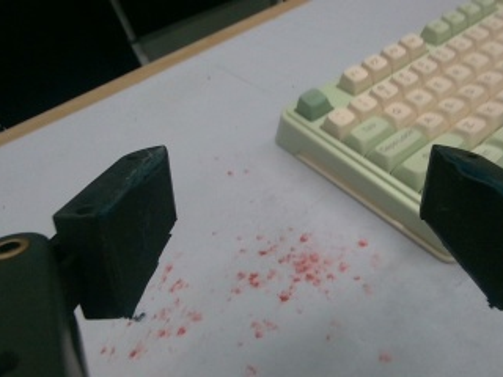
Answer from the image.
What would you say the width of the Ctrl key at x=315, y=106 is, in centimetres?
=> 2.0 cm.
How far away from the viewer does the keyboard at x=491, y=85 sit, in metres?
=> 0.198 m.
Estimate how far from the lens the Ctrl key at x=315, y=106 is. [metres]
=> 0.212 m.
